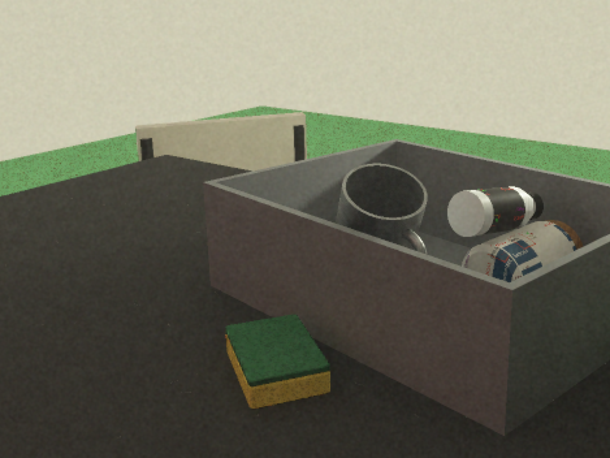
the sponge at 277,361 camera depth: 626 mm
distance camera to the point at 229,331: 682 mm
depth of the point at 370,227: 650 mm
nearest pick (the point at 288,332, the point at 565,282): The point at 565,282
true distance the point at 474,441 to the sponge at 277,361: 173 mm
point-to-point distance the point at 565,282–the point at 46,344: 481 mm
